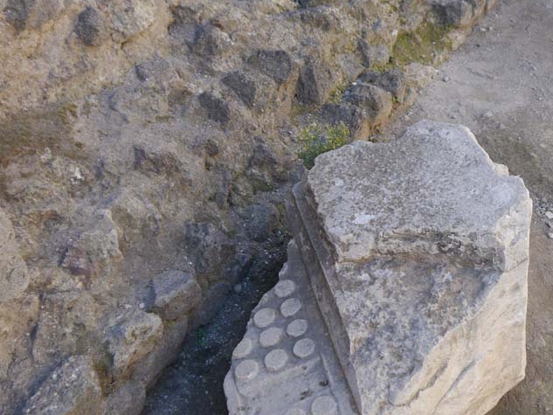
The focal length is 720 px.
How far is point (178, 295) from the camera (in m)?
1.868
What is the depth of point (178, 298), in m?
1.868
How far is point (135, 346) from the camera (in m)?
1.720
